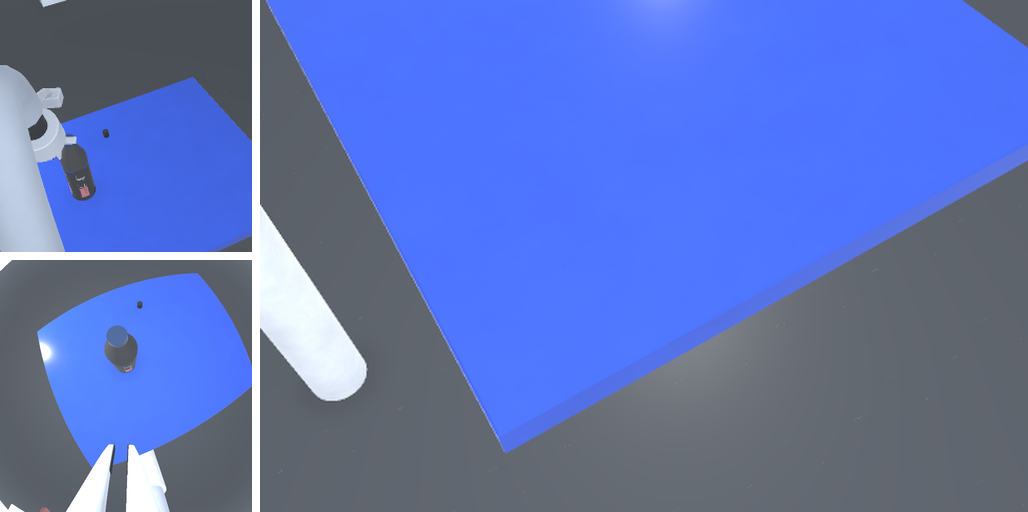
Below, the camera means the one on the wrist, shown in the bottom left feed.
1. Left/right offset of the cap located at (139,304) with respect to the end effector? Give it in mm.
29 mm to the right
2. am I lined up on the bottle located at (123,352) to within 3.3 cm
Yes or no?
no
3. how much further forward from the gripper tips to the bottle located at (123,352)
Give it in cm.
13.2 cm
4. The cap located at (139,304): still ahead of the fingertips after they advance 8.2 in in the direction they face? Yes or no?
yes
